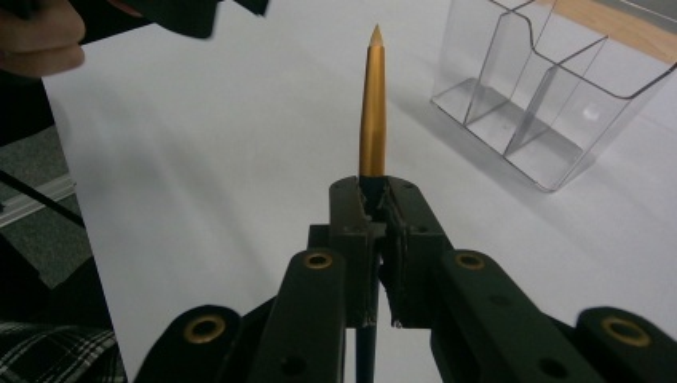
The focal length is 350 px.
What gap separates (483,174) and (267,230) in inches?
6.43

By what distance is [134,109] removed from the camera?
316 mm

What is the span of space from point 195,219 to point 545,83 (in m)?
0.243

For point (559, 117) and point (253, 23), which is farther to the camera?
point (253, 23)

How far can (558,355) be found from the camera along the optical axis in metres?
0.045

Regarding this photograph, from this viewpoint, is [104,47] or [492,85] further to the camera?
[104,47]

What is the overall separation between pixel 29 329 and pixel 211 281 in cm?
14.4

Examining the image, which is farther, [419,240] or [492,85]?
[492,85]

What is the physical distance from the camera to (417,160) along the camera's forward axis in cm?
27.0

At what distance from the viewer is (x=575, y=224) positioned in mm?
233

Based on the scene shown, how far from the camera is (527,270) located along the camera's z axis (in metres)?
0.215

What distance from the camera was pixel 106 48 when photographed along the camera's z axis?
0.373m

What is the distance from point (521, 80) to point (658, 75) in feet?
0.240

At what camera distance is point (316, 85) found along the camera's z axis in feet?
1.075

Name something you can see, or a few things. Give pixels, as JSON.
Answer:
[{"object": "pen", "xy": [371, 102]}]

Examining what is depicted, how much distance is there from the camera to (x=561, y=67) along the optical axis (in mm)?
193

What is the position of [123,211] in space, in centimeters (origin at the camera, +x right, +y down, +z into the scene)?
(-15.7, 1.5, 25.3)

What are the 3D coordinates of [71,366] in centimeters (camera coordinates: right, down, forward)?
(-17.4, 11.4, 22.5)
